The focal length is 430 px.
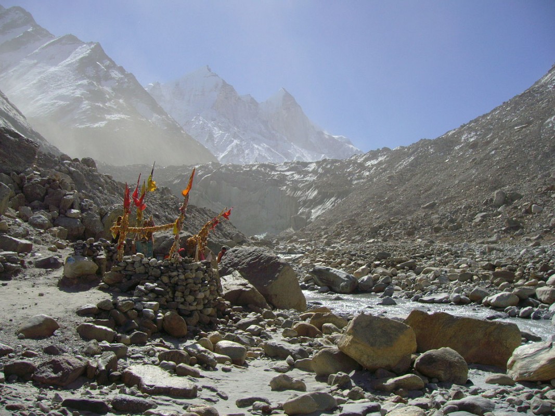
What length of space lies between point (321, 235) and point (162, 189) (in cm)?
1411

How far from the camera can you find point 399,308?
41.9ft

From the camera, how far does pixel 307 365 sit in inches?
255

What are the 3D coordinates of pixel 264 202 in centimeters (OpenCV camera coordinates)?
(-195, -82, 6388)

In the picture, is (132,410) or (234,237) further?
(234,237)

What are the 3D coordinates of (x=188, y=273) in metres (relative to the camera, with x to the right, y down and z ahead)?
(-1.78, 1.30, 8.48)

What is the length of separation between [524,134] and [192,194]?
129 ft

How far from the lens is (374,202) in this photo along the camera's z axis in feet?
136

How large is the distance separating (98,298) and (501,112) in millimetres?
49171

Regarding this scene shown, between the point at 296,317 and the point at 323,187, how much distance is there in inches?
1955

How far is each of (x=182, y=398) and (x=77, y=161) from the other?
59.8 feet

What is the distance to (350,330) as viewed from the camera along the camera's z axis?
20.1ft

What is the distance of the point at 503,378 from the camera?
561 centimetres

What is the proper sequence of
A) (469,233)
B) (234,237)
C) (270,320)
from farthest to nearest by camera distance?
(234,237) > (469,233) > (270,320)

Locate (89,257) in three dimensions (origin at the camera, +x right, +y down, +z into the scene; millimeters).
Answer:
(-3902, 1022, 8844)

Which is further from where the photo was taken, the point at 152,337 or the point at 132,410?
the point at 152,337

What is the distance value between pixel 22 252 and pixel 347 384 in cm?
782

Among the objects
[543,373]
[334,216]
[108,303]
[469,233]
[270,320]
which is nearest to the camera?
[543,373]

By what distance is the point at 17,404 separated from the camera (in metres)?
3.97

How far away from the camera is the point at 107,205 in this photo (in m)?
17.3

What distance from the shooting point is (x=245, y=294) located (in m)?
10.5

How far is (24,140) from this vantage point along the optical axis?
14.8m

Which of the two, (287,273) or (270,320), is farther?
(287,273)
